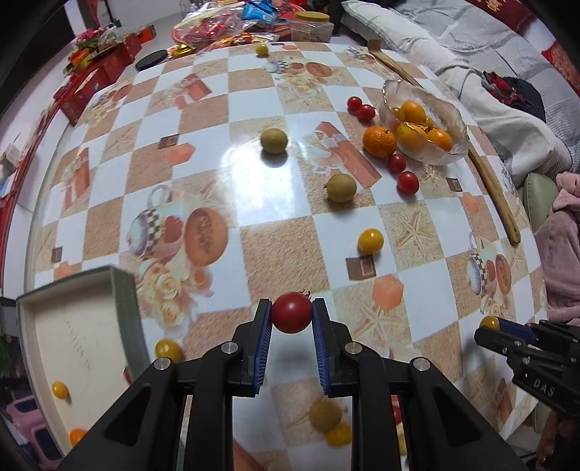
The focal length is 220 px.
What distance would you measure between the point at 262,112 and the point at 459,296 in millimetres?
297

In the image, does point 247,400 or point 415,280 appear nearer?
point 247,400

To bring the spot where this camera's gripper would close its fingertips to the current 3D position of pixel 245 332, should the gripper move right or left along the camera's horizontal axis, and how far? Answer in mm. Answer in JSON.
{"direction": "left", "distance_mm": 19}

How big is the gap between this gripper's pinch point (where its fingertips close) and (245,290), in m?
0.055

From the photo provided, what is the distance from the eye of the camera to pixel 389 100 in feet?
0.723

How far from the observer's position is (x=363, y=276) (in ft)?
0.591

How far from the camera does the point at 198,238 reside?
0.593 ft

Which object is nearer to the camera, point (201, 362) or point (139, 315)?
point (201, 362)

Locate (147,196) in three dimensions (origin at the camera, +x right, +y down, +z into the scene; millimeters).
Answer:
(-147, -51, 190)

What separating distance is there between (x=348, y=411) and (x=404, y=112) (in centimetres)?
33.1

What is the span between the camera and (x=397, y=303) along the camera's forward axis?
0.573ft

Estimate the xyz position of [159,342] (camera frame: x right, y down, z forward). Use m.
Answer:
(-0.102, 0.073, 0.139)

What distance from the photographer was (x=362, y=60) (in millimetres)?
293

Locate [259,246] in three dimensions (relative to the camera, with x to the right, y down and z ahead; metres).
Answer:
(-0.027, -0.001, 0.182)

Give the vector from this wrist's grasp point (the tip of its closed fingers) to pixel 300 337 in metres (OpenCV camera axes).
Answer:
(0.006, 0.035, 0.033)

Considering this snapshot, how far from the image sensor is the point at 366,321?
170mm

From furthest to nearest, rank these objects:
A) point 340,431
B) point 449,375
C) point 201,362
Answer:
point 449,375 > point 340,431 > point 201,362

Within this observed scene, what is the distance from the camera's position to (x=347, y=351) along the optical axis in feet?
0.235

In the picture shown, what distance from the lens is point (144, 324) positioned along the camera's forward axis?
156mm

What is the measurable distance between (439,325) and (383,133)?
0.198 metres

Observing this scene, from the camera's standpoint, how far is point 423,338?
16.6 centimetres

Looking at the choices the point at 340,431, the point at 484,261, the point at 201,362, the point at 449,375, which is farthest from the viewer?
the point at 484,261

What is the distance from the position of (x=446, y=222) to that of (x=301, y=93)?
237mm

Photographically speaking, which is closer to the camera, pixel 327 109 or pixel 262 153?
pixel 262 153

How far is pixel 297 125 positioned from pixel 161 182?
15.9 centimetres

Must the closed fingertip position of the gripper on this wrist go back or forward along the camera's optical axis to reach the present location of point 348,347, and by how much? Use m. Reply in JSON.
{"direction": "back", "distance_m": 0.057}

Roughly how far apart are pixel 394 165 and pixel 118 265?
11.57 inches
